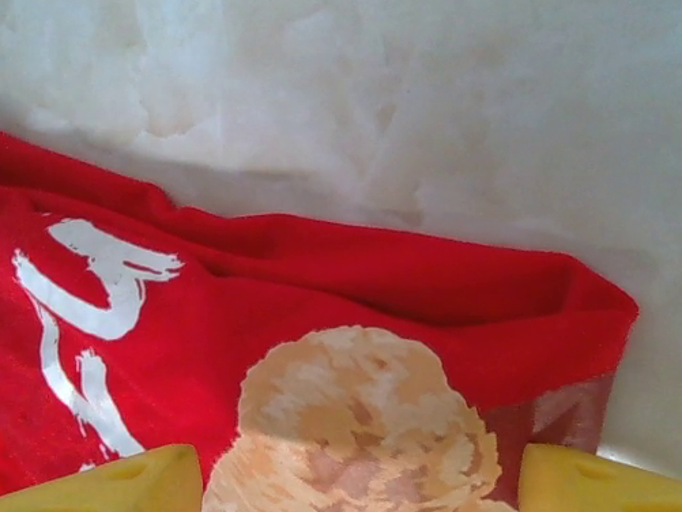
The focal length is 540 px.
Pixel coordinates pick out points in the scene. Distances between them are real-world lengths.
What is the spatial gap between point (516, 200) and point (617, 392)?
0.040m

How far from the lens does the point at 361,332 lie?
98 millimetres

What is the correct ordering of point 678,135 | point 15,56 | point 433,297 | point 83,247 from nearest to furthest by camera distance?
point 678,135 → point 433,297 → point 83,247 → point 15,56

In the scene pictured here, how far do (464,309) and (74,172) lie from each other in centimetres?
12.9

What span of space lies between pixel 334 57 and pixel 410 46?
0.72 inches

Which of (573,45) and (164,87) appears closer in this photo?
(573,45)

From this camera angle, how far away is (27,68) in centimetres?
18.2

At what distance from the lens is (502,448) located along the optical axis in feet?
0.287

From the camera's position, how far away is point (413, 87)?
0.348 feet

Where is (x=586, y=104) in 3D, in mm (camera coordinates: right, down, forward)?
(41, -26, 89)

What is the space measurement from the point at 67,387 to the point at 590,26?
165 mm

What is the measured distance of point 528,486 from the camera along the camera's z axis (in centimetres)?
8.8

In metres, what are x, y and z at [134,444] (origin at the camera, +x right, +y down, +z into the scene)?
(-0.056, 0.051, 0.144)

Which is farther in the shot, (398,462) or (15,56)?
(15,56)

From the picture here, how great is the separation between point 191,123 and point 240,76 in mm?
22

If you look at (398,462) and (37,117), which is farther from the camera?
(37,117)

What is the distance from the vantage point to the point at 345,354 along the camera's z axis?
9.6 cm

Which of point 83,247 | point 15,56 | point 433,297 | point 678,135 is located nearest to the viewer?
point 678,135

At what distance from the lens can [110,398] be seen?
0.144 meters

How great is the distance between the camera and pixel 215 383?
0.108 meters

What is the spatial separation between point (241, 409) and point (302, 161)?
5.7cm

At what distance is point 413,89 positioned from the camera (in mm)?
106

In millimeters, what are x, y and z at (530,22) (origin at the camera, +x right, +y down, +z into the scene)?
(33, -40, 92)
